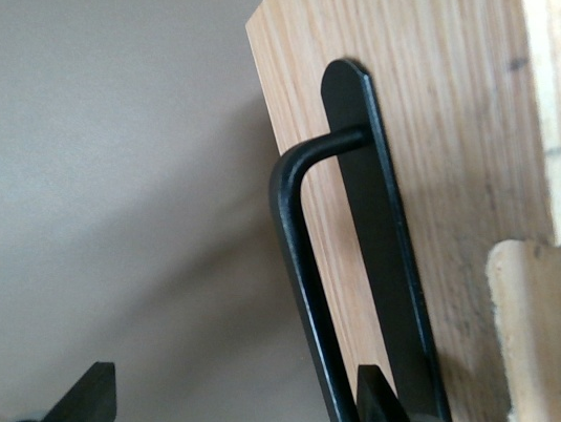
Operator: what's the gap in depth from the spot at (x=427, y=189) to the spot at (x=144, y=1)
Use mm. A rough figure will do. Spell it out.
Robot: Two hundred sixteen millimetres
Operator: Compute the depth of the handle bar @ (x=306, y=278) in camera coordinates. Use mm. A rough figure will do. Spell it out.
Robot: One hundred twenty millimetres
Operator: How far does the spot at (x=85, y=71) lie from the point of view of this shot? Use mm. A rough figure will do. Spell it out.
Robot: Three hundred twenty-four millimetres
